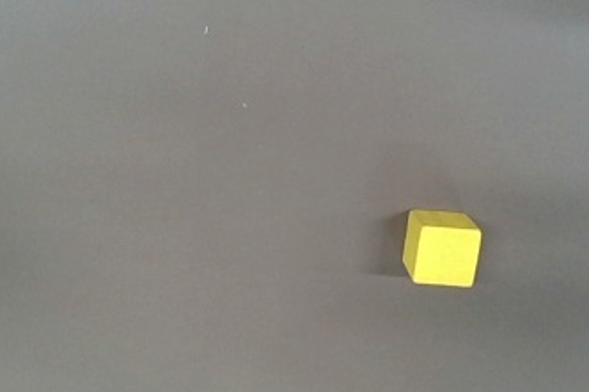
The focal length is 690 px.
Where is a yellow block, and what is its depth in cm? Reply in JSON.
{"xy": [442, 249], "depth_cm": 54.9}
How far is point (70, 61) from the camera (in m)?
0.56
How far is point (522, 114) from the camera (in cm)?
57.0
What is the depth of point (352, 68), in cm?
56.2
